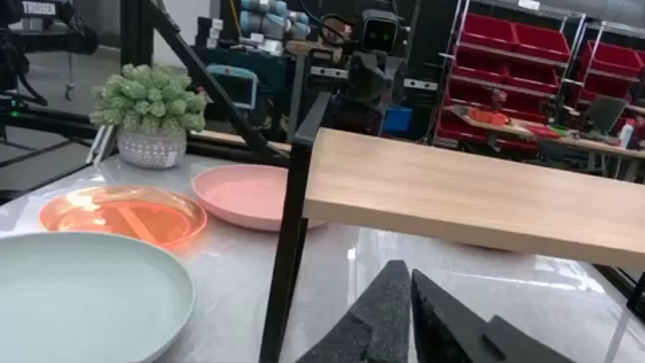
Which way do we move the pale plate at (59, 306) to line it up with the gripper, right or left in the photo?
Right.

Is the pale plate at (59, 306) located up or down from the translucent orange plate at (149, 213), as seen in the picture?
Down.

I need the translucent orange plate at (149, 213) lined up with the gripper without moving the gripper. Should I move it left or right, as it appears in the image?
Right.

